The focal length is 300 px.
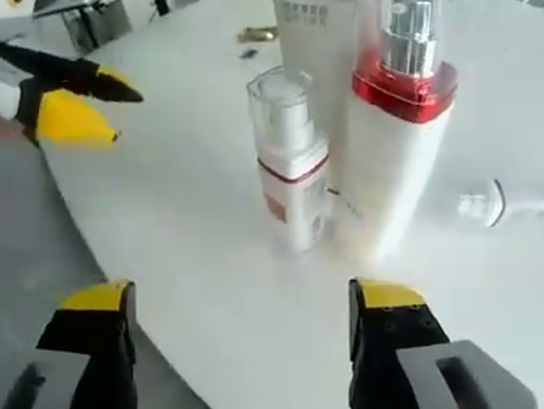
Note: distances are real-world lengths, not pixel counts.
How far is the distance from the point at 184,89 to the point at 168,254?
0.23m

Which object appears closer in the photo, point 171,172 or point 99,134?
point 99,134

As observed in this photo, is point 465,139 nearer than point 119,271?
No

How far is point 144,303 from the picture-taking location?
191mm

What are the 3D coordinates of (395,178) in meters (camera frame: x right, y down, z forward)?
(0.053, -0.009, 0.122)

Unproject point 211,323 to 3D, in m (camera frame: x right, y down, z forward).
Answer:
(-0.036, 0.078, 0.182)

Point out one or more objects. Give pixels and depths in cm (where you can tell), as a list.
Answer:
- small clear-capped bottle (290, 162)
- small white tube (513, 200)
- taller red-collared pump bottle (395, 129): 10.4 cm

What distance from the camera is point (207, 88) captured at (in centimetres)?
34.8

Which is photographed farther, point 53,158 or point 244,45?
point 244,45

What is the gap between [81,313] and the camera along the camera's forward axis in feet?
0.27

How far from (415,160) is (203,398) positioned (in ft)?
0.55

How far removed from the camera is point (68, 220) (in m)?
0.24

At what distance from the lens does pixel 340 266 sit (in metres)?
0.20

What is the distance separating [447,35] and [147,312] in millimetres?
557

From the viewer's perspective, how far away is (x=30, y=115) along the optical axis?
0.400 feet

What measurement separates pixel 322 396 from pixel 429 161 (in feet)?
0.45

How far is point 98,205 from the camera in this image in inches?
9.78

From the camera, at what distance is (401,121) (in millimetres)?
100
